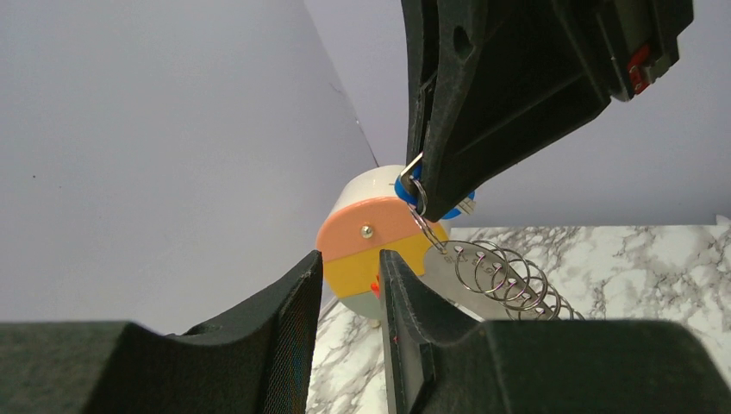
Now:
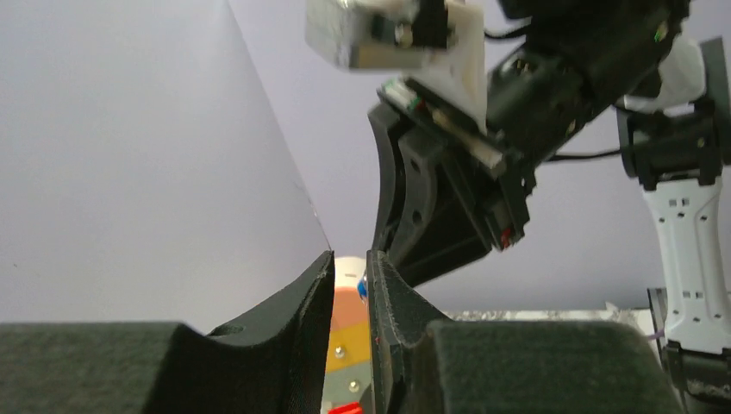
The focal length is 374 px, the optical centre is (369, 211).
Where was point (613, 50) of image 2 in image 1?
moved
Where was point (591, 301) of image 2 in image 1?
[696, 216]
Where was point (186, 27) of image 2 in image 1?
out of view
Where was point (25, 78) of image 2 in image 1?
out of view
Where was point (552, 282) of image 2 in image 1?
[645, 192]
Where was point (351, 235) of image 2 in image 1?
[398, 144]
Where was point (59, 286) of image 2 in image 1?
[84, 199]
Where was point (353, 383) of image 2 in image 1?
hidden
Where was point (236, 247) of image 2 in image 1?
[271, 159]
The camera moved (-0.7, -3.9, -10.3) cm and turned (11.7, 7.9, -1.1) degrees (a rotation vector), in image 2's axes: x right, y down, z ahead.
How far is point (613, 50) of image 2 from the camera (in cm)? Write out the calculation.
Same point in image 1: it moved, so can't triangulate
Estimated depth ≈ 17.2 cm
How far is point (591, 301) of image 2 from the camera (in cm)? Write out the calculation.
Same point in image 1: (696, 216)
Lens distortion: small
With the camera's turn undone = (696, 216) rotated by (-11.7, -7.9, 1.1) degrees = (620, 295)
Parallax in x = 620 - 591 = 29 px
Pixels from centre = 620 - 369 = 251 px
Depth = (focal length × move right - pixels from centre × move ahead) / parallax = (374 × (-0.7) - 251 × (-10.3)) / 29 = (-261.8 - (-2585.3)) / 29 = 2323.5 / 29 = 80.1 cm
